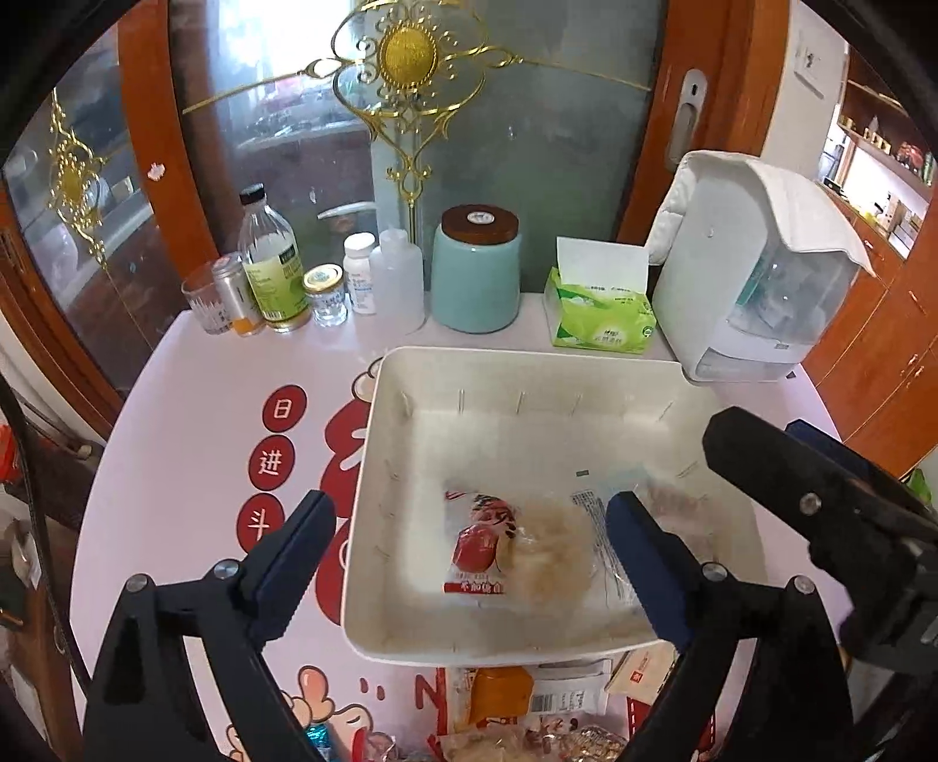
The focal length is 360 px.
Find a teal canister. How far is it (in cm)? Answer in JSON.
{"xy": [476, 265], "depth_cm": 36.5}
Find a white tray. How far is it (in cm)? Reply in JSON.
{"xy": [451, 414], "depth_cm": 36.7}
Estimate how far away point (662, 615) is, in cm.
6.5
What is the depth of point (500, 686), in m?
0.185
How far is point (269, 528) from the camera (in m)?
0.285
